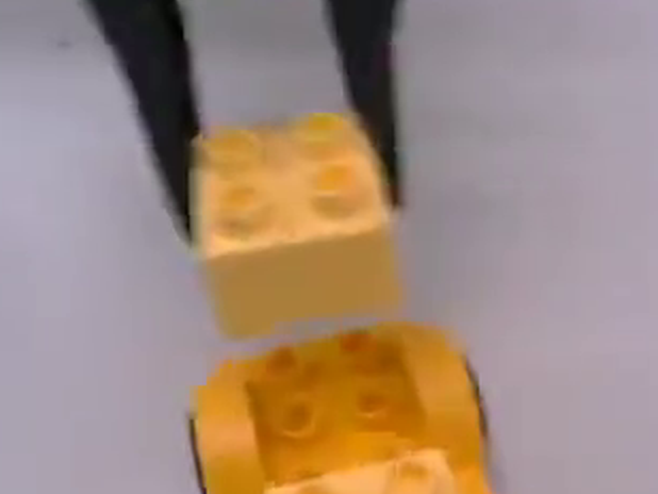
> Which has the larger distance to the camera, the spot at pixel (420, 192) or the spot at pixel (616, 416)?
the spot at pixel (420, 192)
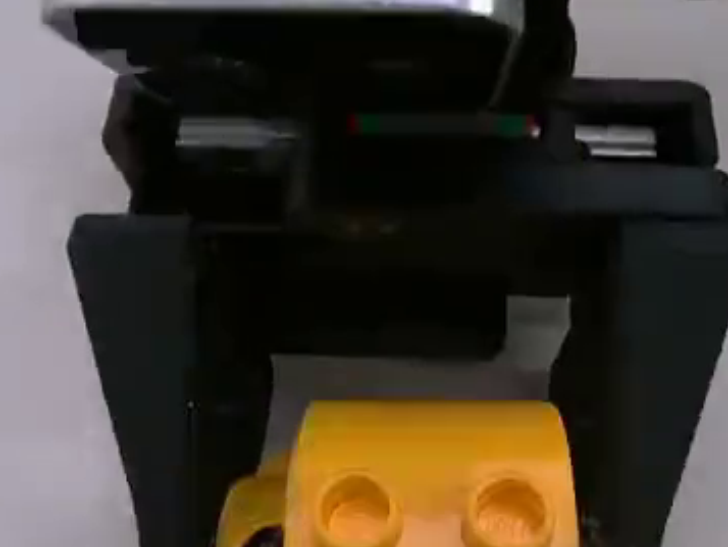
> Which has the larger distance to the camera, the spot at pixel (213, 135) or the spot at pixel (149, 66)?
the spot at pixel (213, 135)
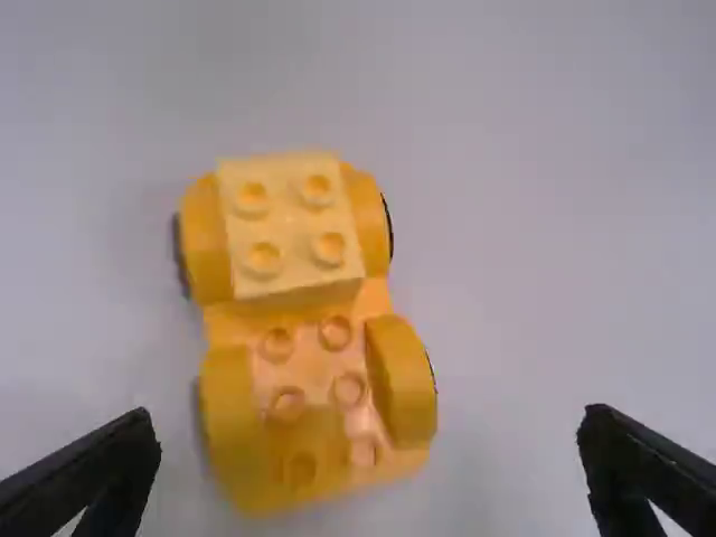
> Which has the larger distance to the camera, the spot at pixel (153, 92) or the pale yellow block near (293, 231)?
the spot at pixel (153, 92)
